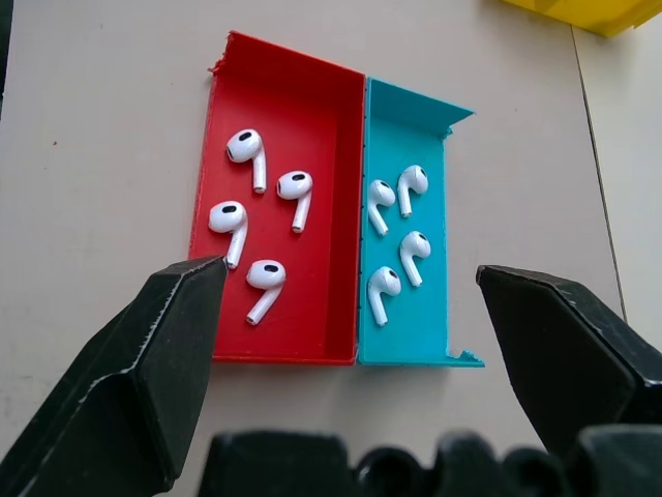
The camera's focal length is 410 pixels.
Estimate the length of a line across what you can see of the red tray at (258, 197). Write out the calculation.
Actual size: about 7.9 cm
Endpoints: (197, 195), (360, 201)
Size in the image = sqrt((360 - 197)^2 + (201 - 195)^2) = 163 px
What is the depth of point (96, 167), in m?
0.184
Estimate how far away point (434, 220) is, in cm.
25.1
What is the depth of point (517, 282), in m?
0.085
